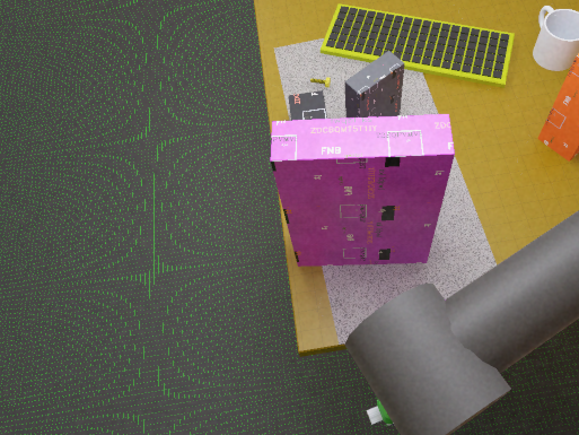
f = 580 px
Say the depth of the mug at (554, 48). Report lengths in inches. Digits only. 39.5
Which object has the greater depth, the surface at (475, 394) or the surface at (196, 355)? surface at (196, 355)
how far away is the box at (376, 88) from the camera in this shot
Report lengths in inches. Digits only. 34.7
How far is the keyboard at (421, 44) from where the picture was taken? Report lengths in inches. Digits only. 42.9
Let me know the depth of the surface at (365, 355). Report lengths in inches. Digits only. 19.0
What's the distance to the surface at (464, 25) from the camera position? Report lengths in inches. Digits only. 43.4
